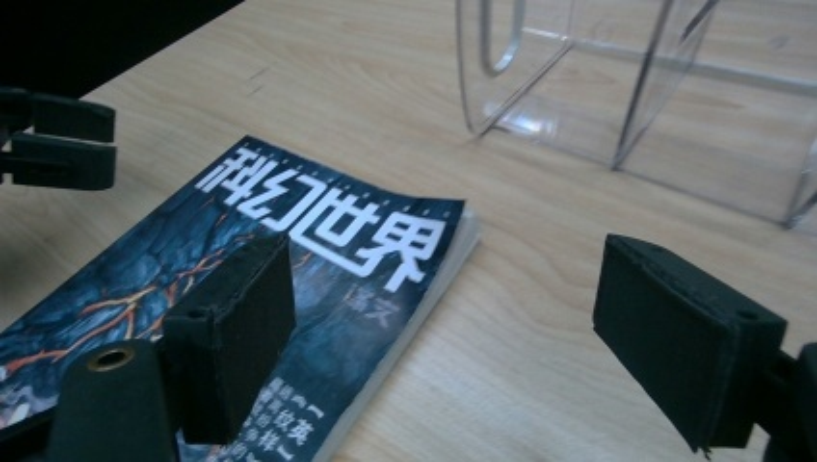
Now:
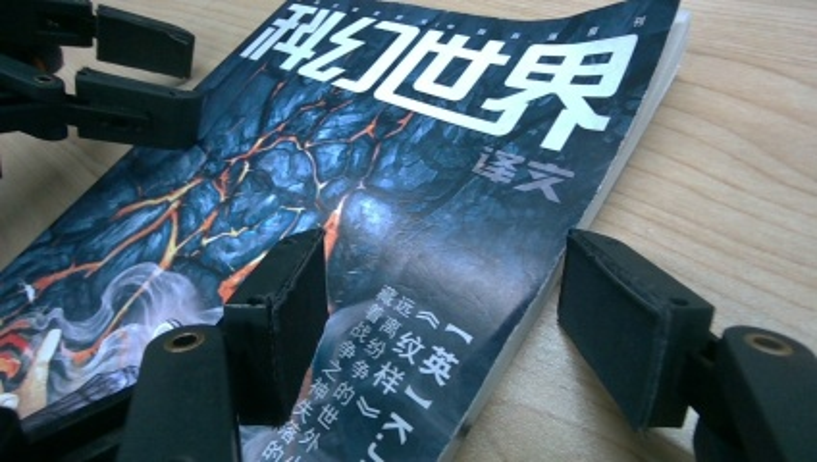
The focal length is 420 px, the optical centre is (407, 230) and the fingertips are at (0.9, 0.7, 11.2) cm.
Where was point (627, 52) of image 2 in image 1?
[439, 232]
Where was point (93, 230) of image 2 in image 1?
[62, 322]
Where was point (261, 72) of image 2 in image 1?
[209, 203]
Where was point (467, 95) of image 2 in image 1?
[348, 243]
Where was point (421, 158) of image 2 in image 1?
[312, 287]
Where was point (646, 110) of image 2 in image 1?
[446, 271]
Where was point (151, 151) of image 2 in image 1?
[116, 259]
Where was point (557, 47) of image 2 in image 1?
[407, 217]
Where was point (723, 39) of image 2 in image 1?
[510, 219]
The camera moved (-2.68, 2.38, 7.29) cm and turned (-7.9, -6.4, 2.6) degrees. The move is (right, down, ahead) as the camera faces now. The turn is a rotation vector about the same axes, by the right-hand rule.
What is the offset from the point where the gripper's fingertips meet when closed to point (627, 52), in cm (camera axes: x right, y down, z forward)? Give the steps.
Same point in image 1: (439, 232)
Lens distortion: small
Corrected for the turn = (439, 232) rotated by (7.9, 6.4, -2.6) degrees = (486, 171)
Shift in x = 486 - 627 = -141 px
Pixels from centre = 486 - 407 = 79 px
Depth = (focal length × move right - pixels from centre × move ahead) / shift = (420 × (-2.68) - 79 × 7.29) / (-141) = (-1125.6 - 575.91) / (-141) = -1701.51 / (-141) = 12.1 cm
Right of the camera = (x - centre x) × depth / focal length = (627 - 407) × 12.1 / 420 = 6.3 cm
Down from the camera = (y - centre y) × depth / focal length = (52 - 230) × 12.1 / 420 = -5.1 cm
From the fingertips = (right, down, depth) - fingertips = (6.3, -5.1, 12.1) - (0.9, 0.7, 11.2) = (5.4, -5.8, 0.9) cm
Between the fingers? no
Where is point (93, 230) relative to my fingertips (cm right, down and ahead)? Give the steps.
Same point in image 1: (62, 322)
Lens distortion: small
Corrected for the turn = (62, 322) rotated by (7.9, 6.4, -2.6) degrees = (143, 271)
Shift in x = 143 - 93 = 50 px
Pixels from centre = 143 - 407 = -264 px
Depth = (focal length × move right - pixels from centre × move ahead) / shift = (420 × (-2.68) - (-264) × 7.29) / 50 = (-1125.6 - (-1924.56)) / 50 = 798.96 / 50 = 16.0 cm
Right of the camera = (x - centre x) × depth / focal length = (93 - 407) × 16.0 / 420 = -12.0 cm
Down from the camera = (y - centre y) × depth / focal length = (230 - 230) × 16.0 / 420 = 0.0 cm
From the fingertips = (right, down, depth) - fingertips = (-12.0, 0.0, 16.0) - (0.9, 0.7, 11.2) = (-12.9, -0.7, 4.8) cm
Between the fingers? no
